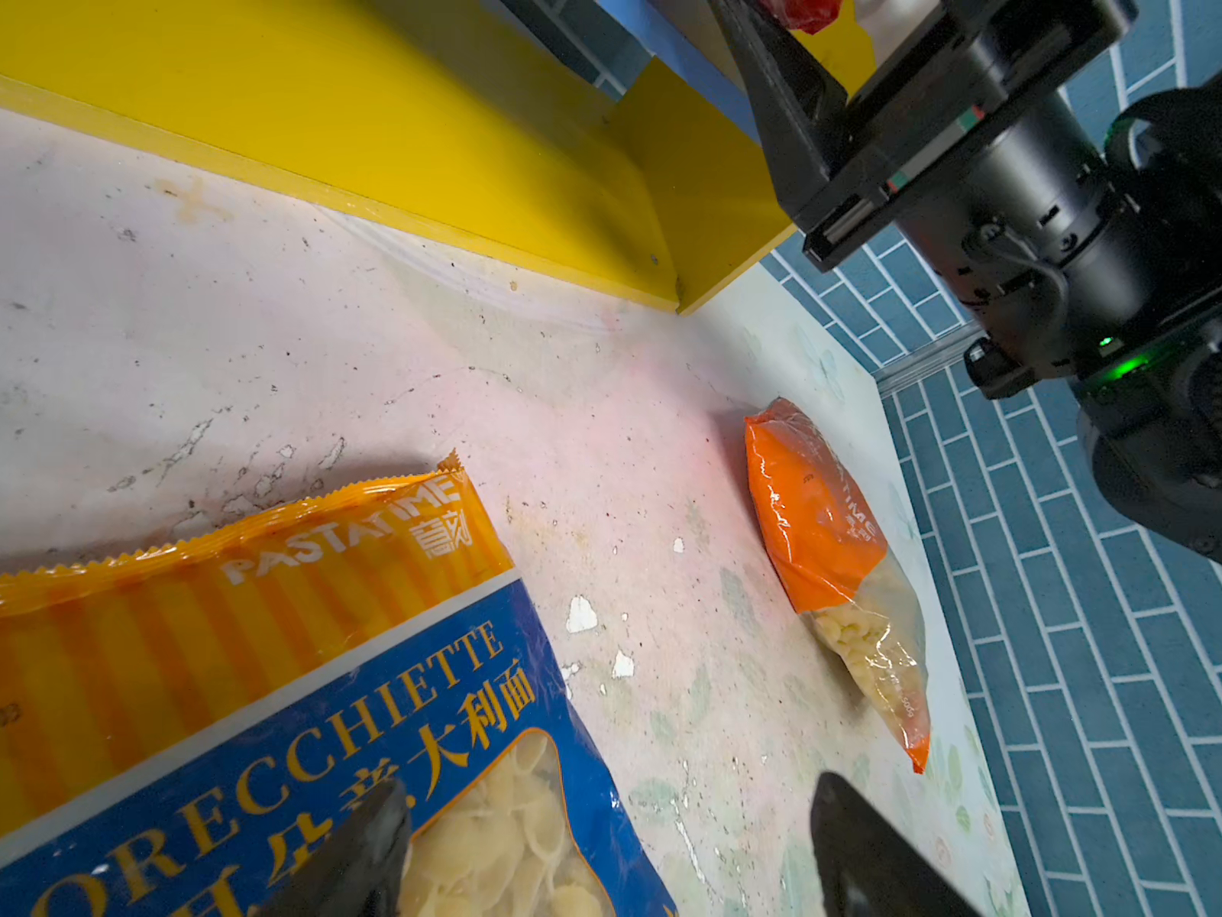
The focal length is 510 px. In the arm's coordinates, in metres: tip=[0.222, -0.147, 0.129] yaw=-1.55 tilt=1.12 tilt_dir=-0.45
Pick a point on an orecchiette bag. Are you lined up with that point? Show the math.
Orecchiette bag: pixel (160, 711)
Spot straight below the gripper: (350, 793)
Error right in the image ≈ -0.061 m
Error up in the image ≈ 0.017 m
Image right, in the arm's axes = (cos(yaw), sin(yaw)) = (cos(-1.55), sin(-1.55)) = (0.021, -1.000)
Image up, in the arm's axes = (-sin(yaw), cos(yaw)) = (1.000, 0.021)
Move = error right × image right + error up × image up = -0.061 × (0.021, -1.000) + 0.017 × (1.000, 0.021) = (0.016, 0.061) m
Goal = tip + move = (0.222, -0.147) + (0.016, 0.061) = (0.238, -0.086) m
Length of the move = √(0.016² + 0.061²) = 0.063 m
Lined up (within 0.02 m)? 0.063 ≥ 0.02, so no
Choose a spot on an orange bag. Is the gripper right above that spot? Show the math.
Orange bag: pixel (842, 578)
Spot straight below the gripper: (350, 793)
Error right in the image ≈ 0.318 m
Error up in the image ≈ 0.128 m
Image right, in the arm's axes = (cos(yaw), sin(yaw)) = (cos(-1.55), sin(-1.55)) = (0.021, -1.000)
Image up, in the arm's axes = (-sin(yaw), cos(yaw)) = (1.000, 0.021)
Move = error right × image right + error up × image up = 0.318 × (0.021, -1.000) + 0.128 × (1.000, 0.021) = (0.135, -0.315) m
Goal = tip + move = (0.222, -0.147) + (0.135, -0.315) = (0.357, -0.462) m
Length of the move = √(0.135² + (-0.315)²) = 0.343 m
Lined up (within 0.02 m)? 0.343 ≥ 0.02, so no
